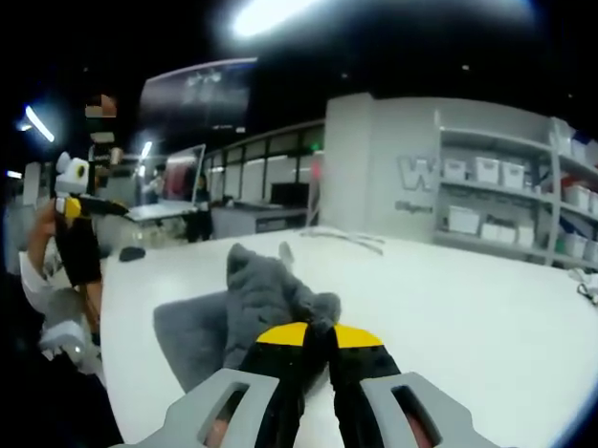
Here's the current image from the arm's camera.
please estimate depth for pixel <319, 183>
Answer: 293.9 cm.
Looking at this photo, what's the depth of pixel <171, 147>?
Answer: 74.3 cm.
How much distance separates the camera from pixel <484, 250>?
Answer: 168.2 cm.
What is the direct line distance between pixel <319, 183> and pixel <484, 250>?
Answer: 248.6 cm.
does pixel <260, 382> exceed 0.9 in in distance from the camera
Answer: Yes.
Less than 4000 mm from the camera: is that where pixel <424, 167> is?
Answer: Yes.
